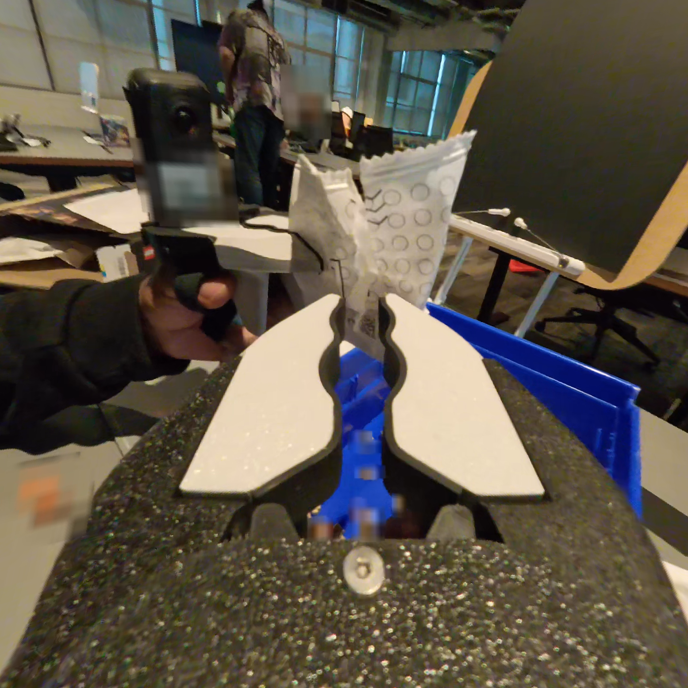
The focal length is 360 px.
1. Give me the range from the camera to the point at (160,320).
277 mm
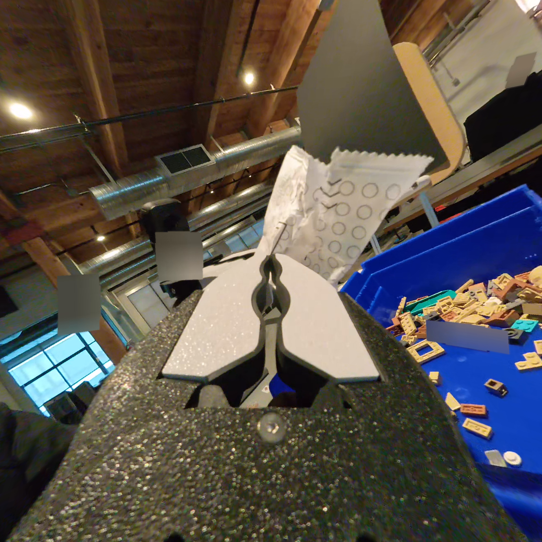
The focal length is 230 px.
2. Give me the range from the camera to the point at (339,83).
497 mm
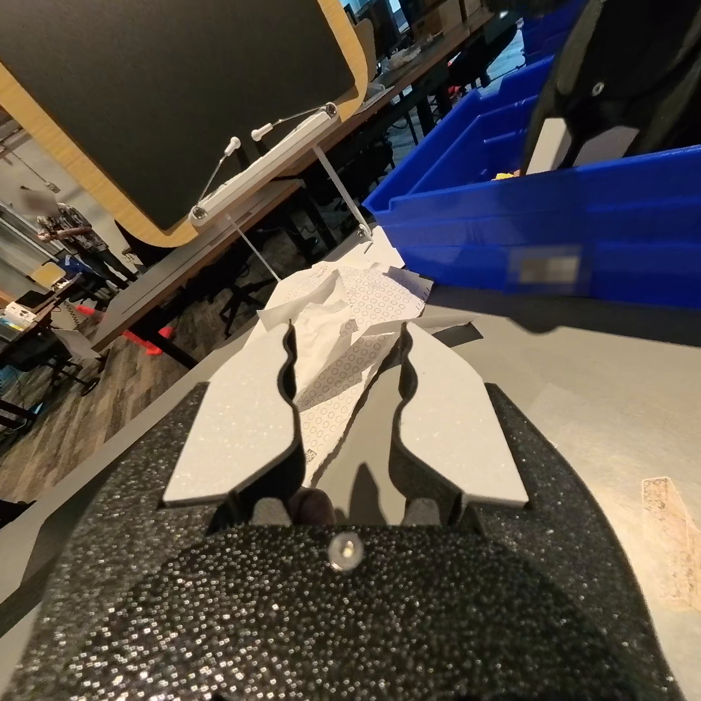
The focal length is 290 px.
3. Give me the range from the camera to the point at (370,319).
277 mm
